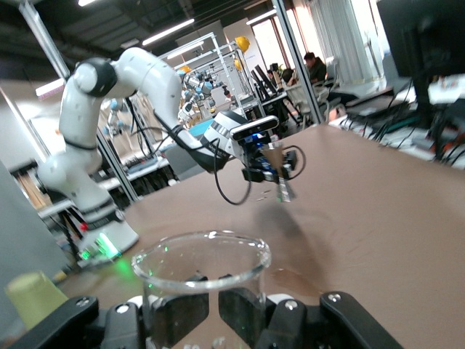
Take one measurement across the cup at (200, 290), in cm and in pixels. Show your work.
Actual span ≈ 4.4 cm
Edges: (143, 290), (261, 290)
Apparent span = 261 - 143 = 118 px
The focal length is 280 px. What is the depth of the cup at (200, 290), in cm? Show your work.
Distance = focal length * actual span / apparent span = 280 * 4.4 / 118 = 10.4 cm
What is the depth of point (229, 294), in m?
0.099
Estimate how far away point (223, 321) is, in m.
0.097
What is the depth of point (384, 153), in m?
0.878
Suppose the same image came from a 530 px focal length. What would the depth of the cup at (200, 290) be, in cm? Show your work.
Distance = focal length * actual span / apparent span = 530 * 4.4 / 118 = 19.8 cm
